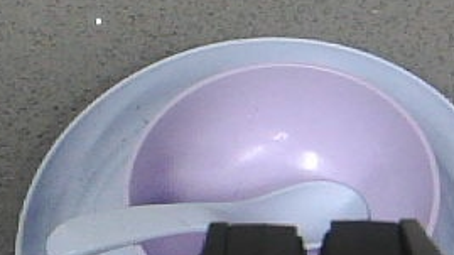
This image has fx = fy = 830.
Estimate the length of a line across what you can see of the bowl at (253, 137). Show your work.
Real span ≈ 12.6 cm
Edges: (147, 127), (433, 154)
Apparent span = √((433 - 147)² + (154 - 127)²) = 287 px
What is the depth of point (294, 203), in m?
0.399
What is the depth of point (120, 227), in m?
0.323
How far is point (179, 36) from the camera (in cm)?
50.0
